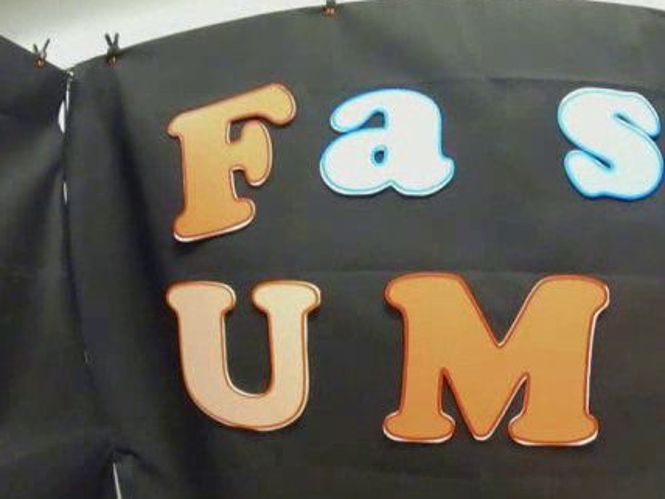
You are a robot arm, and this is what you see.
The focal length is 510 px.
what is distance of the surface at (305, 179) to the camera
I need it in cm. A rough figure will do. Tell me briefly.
The surface at (305, 179) is at a depth of 89 cm.
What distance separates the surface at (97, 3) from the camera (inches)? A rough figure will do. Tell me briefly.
Along the camera's viewing axis, the surface at (97, 3) is 42 in out.
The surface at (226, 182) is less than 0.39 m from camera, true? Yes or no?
No
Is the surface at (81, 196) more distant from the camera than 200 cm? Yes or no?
No
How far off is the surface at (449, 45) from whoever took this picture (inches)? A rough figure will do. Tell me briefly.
The camera is separated from the surface at (449, 45) by 34 in.
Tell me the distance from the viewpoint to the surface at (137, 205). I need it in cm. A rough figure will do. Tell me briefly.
The z-distance from the camera to the surface at (137, 205) is 102 cm.
